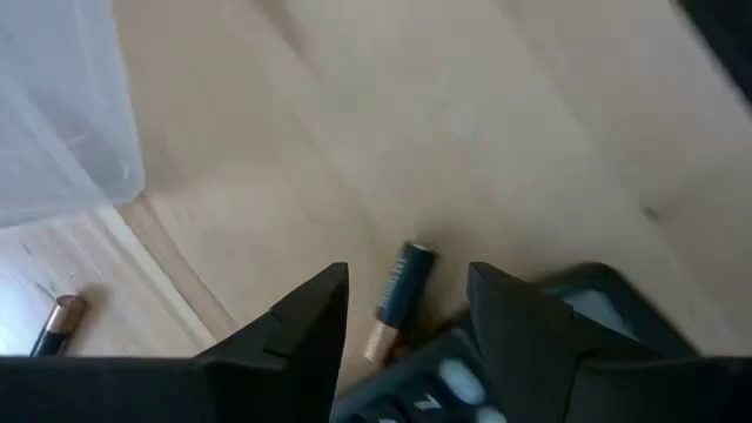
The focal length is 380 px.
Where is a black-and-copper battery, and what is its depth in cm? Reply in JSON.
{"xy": [411, 270], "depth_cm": 15.8}
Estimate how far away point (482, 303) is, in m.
0.094
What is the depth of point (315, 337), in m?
0.067
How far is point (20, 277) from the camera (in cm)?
17.6
